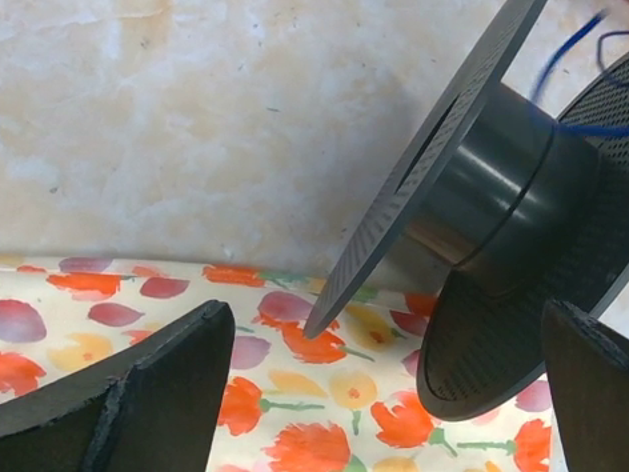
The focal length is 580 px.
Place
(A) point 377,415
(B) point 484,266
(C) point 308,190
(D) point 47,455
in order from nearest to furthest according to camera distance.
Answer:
1. (D) point 47,455
2. (B) point 484,266
3. (A) point 377,415
4. (C) point 308,190

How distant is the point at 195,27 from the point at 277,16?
0.168 ft

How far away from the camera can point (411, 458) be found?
1.010ft

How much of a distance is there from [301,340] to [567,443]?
0.20 m

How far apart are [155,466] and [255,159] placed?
258mm

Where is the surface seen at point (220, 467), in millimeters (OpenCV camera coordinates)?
(-47, 117, 298)

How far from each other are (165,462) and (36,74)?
29.8cm

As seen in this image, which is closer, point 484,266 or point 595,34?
point 484,266

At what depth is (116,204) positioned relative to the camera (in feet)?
1.09

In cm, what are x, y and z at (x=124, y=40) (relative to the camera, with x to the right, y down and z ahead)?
(-11.0, -11.5, 35.4)

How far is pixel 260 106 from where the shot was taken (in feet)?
1.17

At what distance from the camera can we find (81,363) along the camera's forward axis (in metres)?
0.31

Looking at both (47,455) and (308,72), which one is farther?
(308,72)

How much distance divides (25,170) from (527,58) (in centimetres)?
32.0

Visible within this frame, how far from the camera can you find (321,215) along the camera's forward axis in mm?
346

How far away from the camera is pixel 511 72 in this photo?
383 millimetres

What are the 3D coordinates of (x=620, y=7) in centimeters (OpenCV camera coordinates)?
(22.9, -17.2, 40.7)

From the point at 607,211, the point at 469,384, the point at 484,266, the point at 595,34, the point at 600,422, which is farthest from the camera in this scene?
the point at 595,34

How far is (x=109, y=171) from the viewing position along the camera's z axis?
0.34m

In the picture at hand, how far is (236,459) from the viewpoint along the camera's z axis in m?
0.30

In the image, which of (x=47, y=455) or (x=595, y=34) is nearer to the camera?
(x=47, y=455)

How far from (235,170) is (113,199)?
2.67 inches

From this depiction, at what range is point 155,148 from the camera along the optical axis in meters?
0.34
